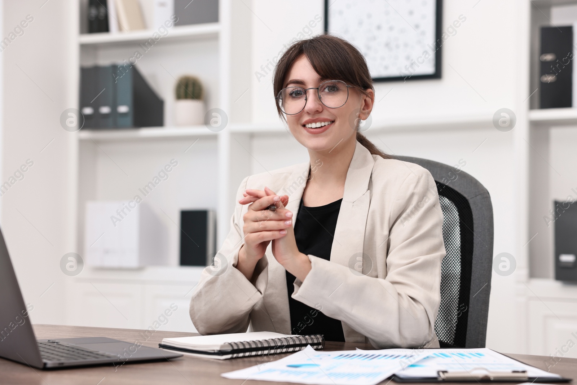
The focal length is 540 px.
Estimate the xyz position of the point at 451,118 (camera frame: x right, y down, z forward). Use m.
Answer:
(0.70, -0.32, 2.32)

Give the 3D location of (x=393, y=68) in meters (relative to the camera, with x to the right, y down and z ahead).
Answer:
(0.49, -0.57, 2.52)

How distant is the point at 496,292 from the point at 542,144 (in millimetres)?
665

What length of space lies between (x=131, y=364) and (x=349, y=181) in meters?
0.76

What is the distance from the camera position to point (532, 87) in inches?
91.0

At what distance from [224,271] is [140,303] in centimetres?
167

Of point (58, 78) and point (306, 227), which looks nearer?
point (306, 227)

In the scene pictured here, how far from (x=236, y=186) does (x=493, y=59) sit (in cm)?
132

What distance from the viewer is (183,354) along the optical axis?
3.01ft

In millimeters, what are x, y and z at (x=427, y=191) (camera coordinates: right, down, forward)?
(333, -3, 1299)

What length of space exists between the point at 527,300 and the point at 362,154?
113cm

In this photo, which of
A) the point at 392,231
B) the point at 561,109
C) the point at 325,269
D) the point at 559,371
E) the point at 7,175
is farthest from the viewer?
the point at 7,175

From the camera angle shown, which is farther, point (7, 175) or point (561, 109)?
point (7, 175)

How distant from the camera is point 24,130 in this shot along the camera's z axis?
8.89ft

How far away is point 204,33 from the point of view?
2.76 metres

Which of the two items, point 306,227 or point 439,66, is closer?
point 306,227

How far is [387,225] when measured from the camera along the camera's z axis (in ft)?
4.23

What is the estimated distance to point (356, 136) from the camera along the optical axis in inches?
62.1

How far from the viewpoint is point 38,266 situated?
2.79m

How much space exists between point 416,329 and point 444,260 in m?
0.28

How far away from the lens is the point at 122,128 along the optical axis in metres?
2.81

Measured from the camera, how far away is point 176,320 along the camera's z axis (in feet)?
8.88

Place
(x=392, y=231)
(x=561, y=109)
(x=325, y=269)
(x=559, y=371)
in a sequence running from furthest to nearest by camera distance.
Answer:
(x=561, y=109) > (x=392, y=231) > (x=325, y=269) > (x=559, y=371)
